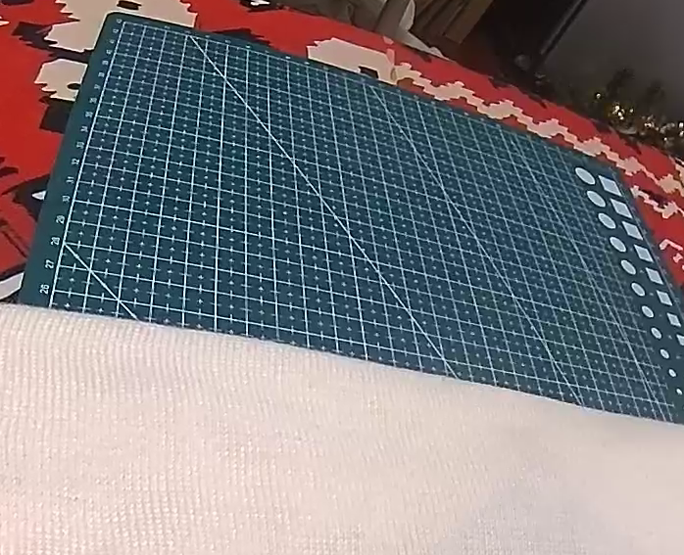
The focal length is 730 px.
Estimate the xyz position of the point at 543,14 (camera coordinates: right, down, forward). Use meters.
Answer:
(0.459, -0.642, 1.610)

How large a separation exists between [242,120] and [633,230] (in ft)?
0.689

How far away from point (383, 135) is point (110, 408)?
19.6 centimetres

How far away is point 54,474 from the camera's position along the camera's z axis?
0.502 ft

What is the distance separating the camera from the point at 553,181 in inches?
14.30

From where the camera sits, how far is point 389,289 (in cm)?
25.5

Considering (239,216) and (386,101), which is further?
(386,101)

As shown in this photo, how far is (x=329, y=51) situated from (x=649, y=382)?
8.79 inches

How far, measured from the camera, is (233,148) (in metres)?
0.276

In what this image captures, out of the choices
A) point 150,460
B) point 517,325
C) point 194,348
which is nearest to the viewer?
point 150,460

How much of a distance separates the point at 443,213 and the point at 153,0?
0.180 metres

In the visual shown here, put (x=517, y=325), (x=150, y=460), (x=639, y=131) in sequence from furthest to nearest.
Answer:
(x=639, y=131), (x=517, y=325), (x=150, y=460)

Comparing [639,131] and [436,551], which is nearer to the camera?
[436,551]

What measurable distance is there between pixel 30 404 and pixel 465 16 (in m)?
1.631

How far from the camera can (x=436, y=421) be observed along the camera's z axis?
0.690ft

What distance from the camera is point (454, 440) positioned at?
208 mm

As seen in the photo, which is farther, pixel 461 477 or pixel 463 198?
pixel 463 198

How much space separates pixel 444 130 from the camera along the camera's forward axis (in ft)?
1.149

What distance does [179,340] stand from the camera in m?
0.191

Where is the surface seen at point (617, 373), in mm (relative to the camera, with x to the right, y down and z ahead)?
(111, 36, 278)

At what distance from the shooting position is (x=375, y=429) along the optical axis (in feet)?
0.653

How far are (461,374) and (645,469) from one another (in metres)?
0.074

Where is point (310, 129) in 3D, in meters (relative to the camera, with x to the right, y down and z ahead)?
(-0.013, -0.063, 0.304)
